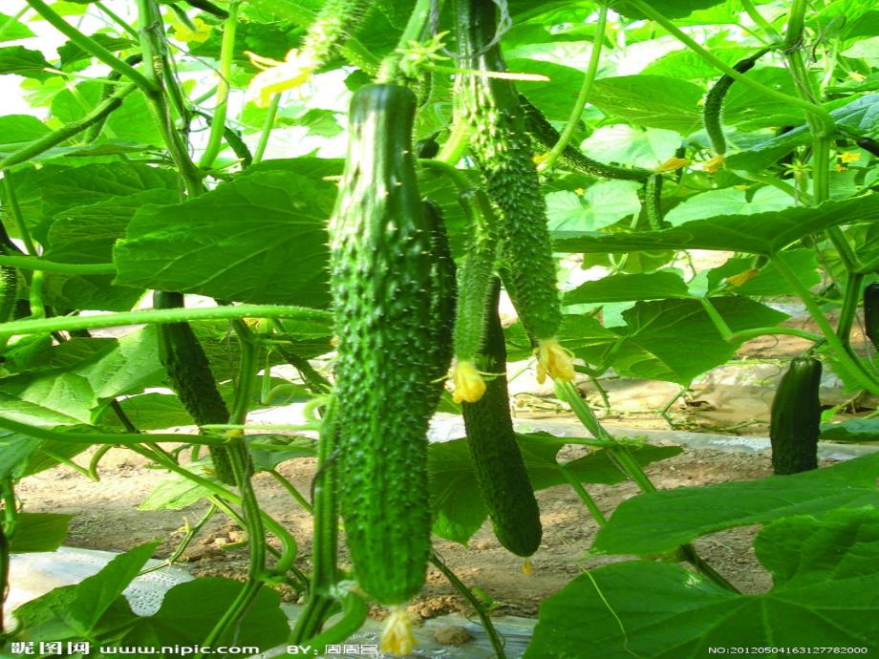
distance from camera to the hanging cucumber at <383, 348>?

56.8 cm

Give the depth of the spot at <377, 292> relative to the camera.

57.2 cm

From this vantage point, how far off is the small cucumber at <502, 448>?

80.4 cm

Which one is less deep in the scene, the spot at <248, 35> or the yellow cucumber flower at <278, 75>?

the yellow cucumber flower at <278, 75>

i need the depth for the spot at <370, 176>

58.0 cm

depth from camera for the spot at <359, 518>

55.8 cm

